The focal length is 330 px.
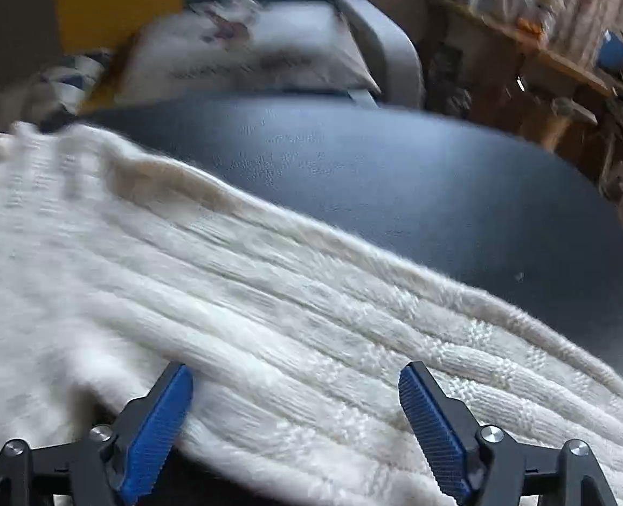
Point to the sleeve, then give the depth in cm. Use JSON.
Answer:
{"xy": [353, 351], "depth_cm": 12.2}

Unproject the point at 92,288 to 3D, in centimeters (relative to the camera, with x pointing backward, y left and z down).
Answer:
(-12.7, 9.9, 1.4)

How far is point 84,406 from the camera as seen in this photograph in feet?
0.32

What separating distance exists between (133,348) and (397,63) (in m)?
0.48

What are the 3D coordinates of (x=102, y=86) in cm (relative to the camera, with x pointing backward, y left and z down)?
(-65.3, 52.2, -44.3)

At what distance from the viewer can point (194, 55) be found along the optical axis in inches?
21.51

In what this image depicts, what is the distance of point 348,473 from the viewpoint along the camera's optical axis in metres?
0.09

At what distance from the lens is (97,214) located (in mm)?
154

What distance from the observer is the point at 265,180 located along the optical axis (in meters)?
0.18

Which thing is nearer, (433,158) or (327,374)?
(327,374)

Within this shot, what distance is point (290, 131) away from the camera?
21.7 centimetres

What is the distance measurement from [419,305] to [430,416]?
0.06 m

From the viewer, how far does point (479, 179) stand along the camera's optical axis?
20.7cm

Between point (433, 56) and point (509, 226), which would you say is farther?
point (433, 56)

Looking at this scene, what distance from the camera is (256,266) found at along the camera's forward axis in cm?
14.1

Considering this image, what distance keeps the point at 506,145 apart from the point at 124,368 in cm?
31.3

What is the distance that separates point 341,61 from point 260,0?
317 mm

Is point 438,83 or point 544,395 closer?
point 544,395
